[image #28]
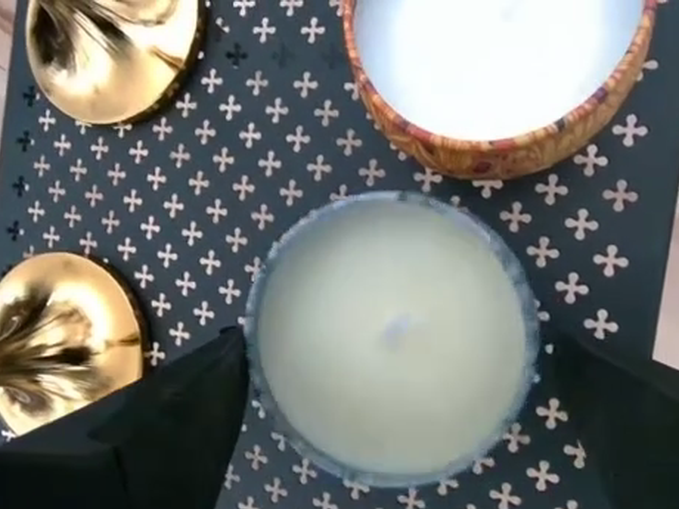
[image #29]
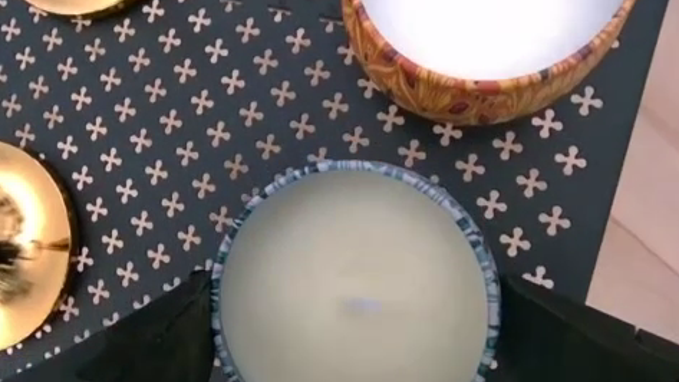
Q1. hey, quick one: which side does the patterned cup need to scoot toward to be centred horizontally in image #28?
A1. left

